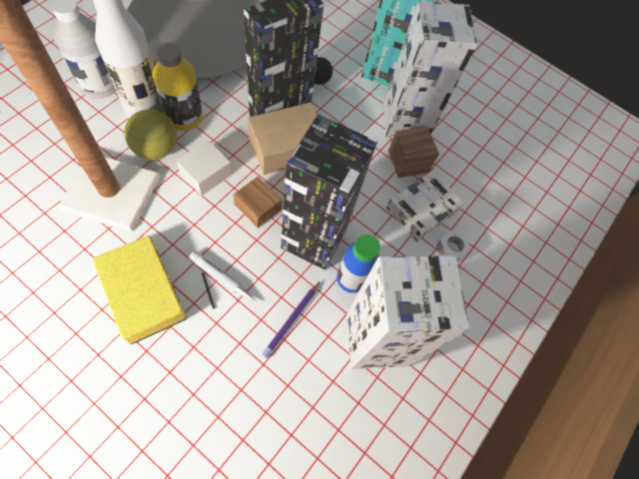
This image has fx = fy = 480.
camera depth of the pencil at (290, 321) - 60.9 cm.
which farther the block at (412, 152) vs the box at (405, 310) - The block.
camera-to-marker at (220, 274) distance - 61.9 cm.
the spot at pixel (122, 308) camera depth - 56.7 cm.
